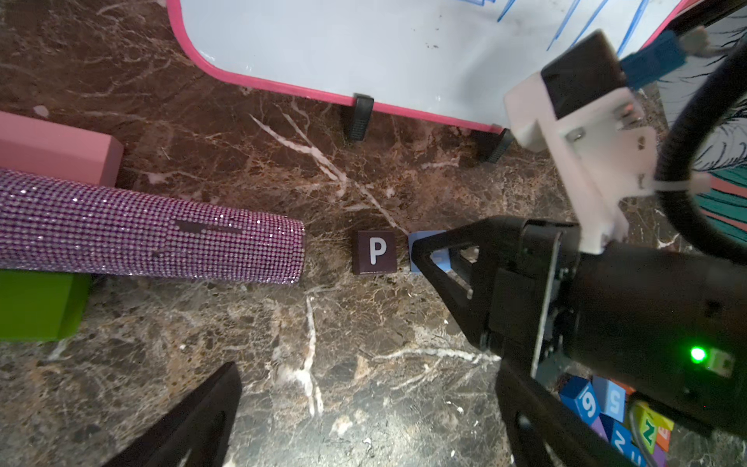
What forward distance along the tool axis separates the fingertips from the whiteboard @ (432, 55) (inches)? Approx. 5.7 inches.
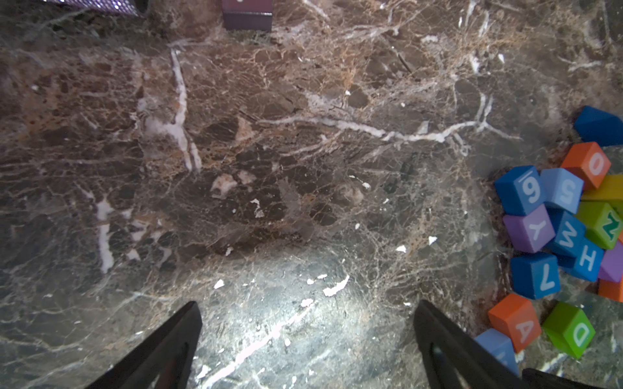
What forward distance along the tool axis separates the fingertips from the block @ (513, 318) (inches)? Approx. 1.9 inches.
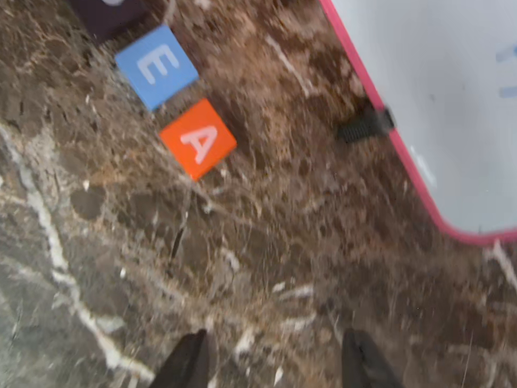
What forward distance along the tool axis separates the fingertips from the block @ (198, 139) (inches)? Approx. 4.2 inches.
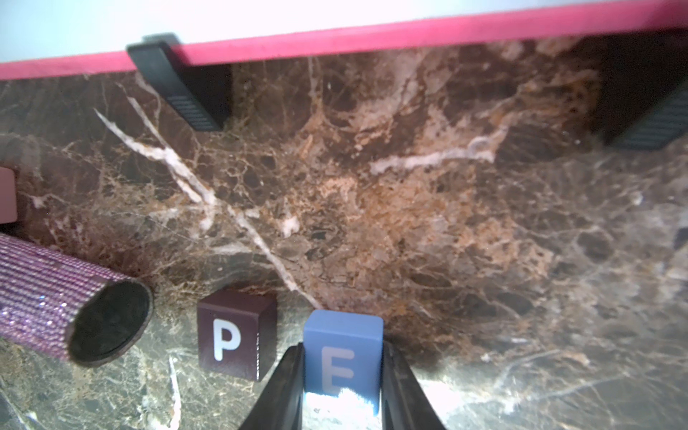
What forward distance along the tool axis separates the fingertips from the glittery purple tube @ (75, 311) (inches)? Approx. 0.4 inches.
